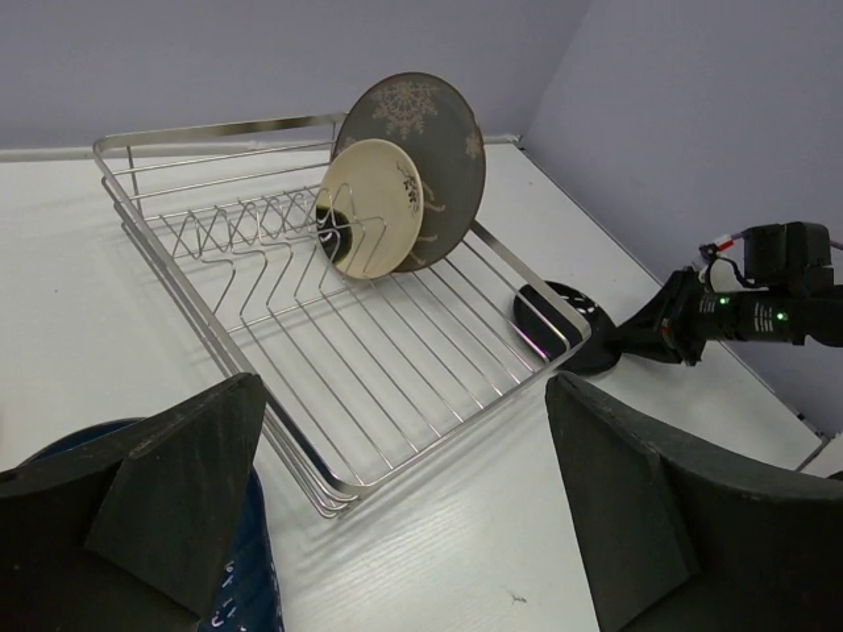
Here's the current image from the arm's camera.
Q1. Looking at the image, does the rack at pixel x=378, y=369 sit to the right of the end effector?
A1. No.

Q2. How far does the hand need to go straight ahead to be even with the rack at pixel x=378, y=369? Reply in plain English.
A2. Along the gripper's pointing direction, the rack at pixel x=378, y=369 lies ahead of the fingertips by 21.4 cm.

